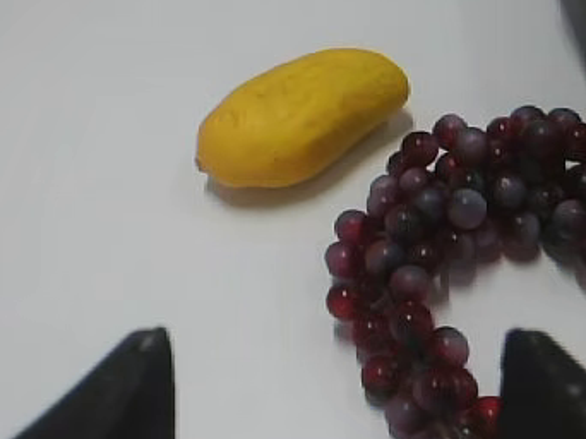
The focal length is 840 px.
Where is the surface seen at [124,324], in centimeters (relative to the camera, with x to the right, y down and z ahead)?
(-8.2, 5.1, 41.9)

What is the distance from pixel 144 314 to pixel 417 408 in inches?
5.64

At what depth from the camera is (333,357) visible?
399mm

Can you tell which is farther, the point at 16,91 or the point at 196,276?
the point at 16,91

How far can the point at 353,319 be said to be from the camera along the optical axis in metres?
0.39

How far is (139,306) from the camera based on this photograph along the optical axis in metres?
0.42

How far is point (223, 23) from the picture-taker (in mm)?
571

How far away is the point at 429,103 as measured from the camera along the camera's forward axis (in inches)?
19.95

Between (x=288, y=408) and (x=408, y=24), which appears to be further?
(x=408, y=24)

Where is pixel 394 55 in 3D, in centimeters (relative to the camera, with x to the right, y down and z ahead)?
(6.6, -10.6, 53.8)

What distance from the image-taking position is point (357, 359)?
1.304 ft

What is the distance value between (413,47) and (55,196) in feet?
0.80

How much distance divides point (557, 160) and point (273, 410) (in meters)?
0.18

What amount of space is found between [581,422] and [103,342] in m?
0.35

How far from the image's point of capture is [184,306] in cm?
42.3

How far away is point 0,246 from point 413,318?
0.23 meters

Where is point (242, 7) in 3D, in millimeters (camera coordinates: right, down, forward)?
(-35, -148, 581)

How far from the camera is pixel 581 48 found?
0.53m

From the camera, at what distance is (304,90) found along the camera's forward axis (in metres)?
0.44

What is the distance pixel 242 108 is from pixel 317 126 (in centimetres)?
4.0

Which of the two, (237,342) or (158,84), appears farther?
(158,84)
